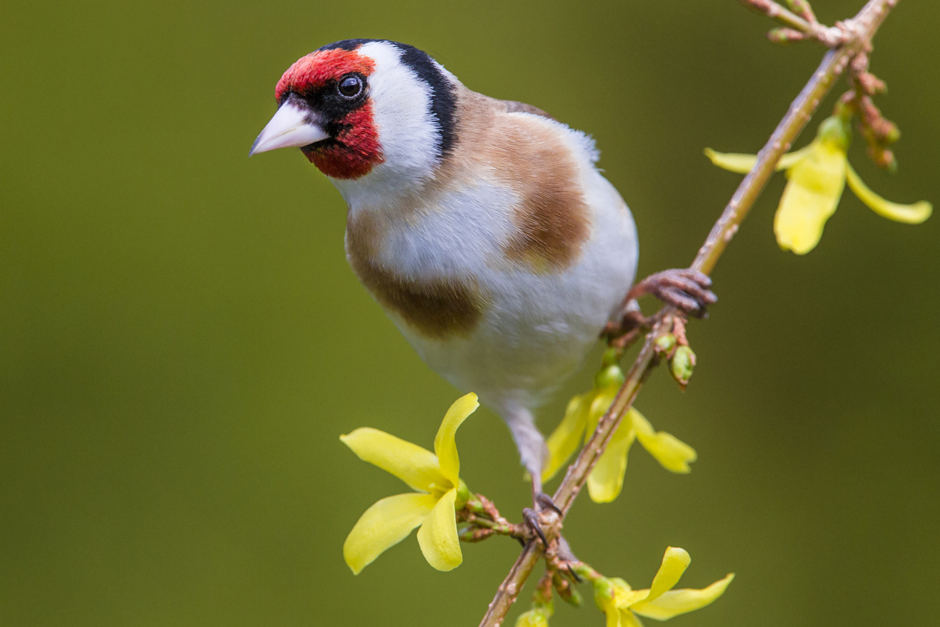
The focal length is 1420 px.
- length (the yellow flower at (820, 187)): 34 millimeters.
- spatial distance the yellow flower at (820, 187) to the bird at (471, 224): 53 millimeters.
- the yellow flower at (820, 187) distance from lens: 207 millimeters.
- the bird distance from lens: 193 millimeters.
